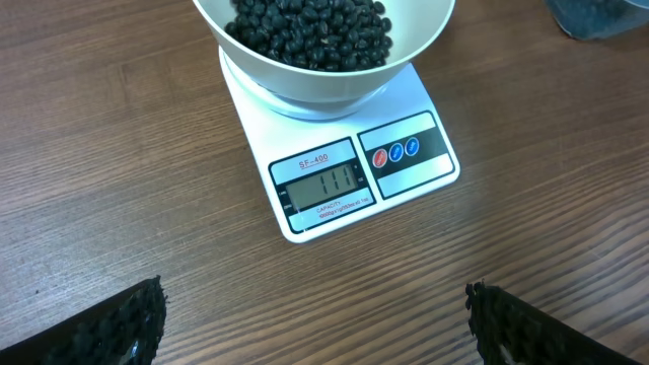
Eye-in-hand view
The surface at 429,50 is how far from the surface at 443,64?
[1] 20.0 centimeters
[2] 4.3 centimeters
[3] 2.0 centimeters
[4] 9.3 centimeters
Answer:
[3]
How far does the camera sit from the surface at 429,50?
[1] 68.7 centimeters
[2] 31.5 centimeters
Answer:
[2]
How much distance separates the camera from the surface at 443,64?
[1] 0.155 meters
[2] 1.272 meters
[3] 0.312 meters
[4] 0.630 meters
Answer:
[3]
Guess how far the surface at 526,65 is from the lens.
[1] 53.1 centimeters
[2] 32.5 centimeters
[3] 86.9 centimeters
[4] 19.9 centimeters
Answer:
[2]
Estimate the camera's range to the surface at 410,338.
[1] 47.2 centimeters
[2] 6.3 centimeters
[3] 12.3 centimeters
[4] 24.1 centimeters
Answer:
[4]
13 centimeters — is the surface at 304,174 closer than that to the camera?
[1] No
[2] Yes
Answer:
[1]
